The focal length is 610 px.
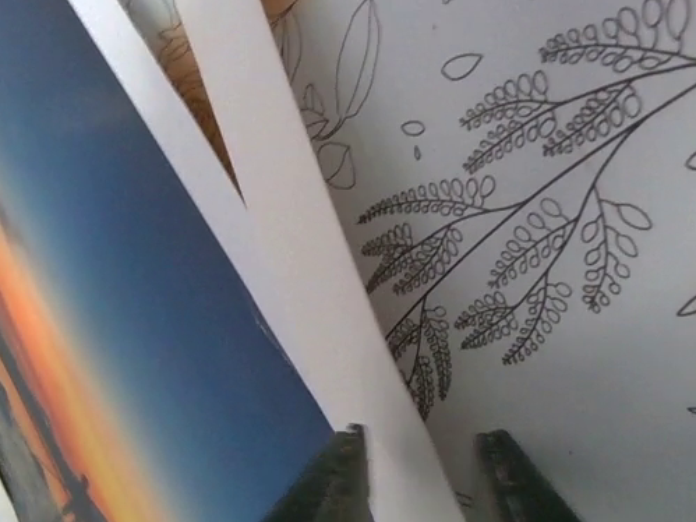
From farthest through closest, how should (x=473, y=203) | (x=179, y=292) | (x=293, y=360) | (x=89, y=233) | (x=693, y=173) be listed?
(x=89, y=233) > (x=179, y=292) > (x=293, y=360) > (x=473, y=203) > (x=693, y=173)

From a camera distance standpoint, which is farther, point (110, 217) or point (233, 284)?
point (110, 217)

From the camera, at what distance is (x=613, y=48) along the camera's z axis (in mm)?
72

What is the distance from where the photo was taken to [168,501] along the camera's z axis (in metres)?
0.184

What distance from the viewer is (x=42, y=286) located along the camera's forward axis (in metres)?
0.210

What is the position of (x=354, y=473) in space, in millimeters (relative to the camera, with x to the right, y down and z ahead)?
(1, 29, 84)

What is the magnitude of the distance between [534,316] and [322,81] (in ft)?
0.179

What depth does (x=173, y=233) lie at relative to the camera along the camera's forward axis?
144 millimetres

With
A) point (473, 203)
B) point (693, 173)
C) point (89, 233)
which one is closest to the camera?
point (693, 173)

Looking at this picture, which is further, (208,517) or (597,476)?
(208,517)

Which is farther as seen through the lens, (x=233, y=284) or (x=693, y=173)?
(x=233, y=284)

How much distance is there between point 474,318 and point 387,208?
2.4 centimetres

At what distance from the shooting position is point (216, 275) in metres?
0.136

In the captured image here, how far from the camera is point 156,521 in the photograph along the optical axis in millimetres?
194

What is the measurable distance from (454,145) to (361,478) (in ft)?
0.168

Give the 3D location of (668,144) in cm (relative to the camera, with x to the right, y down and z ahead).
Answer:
(3.9, -1.4, 7.0)

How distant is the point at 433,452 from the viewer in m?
0.103

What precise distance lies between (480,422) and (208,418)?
79 millimetres

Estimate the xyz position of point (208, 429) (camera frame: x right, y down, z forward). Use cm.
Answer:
(-3.4, 4.2, 15.7)

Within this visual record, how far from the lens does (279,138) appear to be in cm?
10.9

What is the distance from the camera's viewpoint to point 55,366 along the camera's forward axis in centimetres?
22.0

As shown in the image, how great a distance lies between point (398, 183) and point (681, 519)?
0.215 feet
